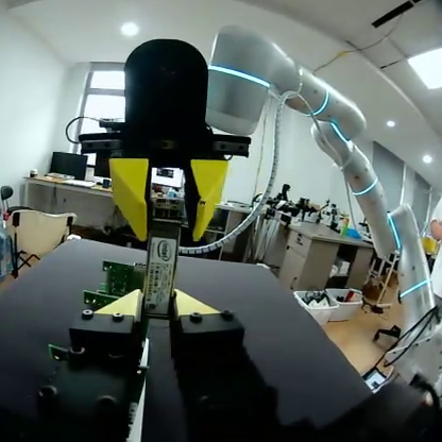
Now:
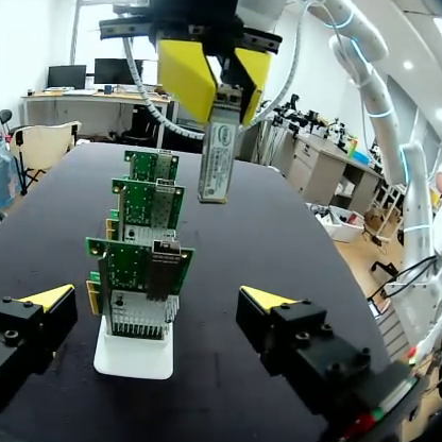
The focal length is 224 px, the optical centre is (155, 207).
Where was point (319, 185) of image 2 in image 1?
[313, 271]
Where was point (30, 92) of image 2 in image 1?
[32, 174]
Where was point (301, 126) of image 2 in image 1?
[293, 216]
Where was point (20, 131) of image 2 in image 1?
[18, 212]
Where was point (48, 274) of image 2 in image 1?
[23, 361]
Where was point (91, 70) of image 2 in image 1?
[92, 162]
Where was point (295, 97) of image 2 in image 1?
[287, 186]
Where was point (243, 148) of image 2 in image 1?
[236, 245]
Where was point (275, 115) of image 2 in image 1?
[268, 208]
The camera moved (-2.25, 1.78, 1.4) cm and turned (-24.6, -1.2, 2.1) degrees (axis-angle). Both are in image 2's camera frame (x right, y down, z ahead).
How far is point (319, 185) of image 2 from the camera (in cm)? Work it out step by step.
Match in image 1: (313, 271)
Lens distortion: too large to triangulate
Estimated depth ≈ 162.7 cm
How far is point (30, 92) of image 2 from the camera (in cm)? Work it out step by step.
Match in image 1: (32, 174)
Lens distortion: too large to triangulate
Estimated depth ≈ 218.9 cm
